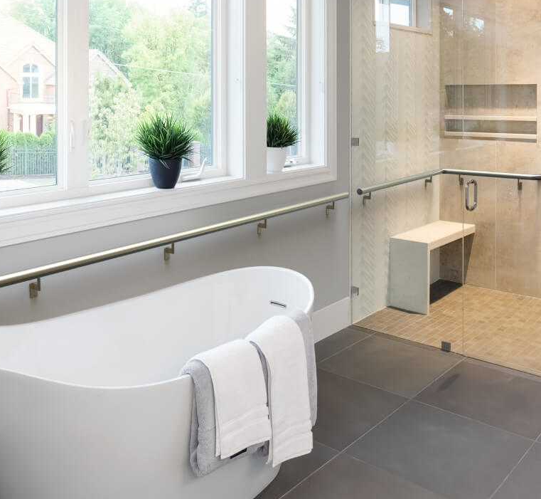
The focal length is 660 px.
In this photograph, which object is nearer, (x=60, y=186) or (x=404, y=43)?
(x=60, y=186)

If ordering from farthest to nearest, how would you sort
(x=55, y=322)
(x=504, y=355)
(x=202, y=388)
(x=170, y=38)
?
(x=504, y=355)
(x=170, y=38)
(x=55, y=322)
(x=202, y=388)

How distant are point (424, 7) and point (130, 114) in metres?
1.81

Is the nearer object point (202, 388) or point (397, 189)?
point (202, 388)

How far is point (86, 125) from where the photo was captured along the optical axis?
104 inches

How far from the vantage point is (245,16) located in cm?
314

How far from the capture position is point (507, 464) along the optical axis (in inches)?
102

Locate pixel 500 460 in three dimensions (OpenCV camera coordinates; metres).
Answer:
(0.90, 0.83, 2.62)

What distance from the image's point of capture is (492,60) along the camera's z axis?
3470mm

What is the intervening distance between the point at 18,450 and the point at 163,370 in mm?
1093

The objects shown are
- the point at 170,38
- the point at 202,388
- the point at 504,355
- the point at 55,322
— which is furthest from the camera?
the point at 504,355

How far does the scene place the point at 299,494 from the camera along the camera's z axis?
240 centimetres

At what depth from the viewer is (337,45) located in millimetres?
3761

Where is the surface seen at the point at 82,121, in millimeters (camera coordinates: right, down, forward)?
(-752, -513, 2620)

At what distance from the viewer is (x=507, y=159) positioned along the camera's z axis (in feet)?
11.6

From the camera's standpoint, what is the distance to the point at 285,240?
3.60 m

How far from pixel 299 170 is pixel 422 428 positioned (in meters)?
1.49

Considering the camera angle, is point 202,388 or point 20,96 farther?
point 20,96

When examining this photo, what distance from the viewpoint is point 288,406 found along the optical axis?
210 cm

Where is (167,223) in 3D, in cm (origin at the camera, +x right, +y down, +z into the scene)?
(-45, -12, 288)

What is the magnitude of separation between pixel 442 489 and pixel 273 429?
78cm

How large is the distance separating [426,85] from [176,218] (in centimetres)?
167

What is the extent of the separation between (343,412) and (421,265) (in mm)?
1173
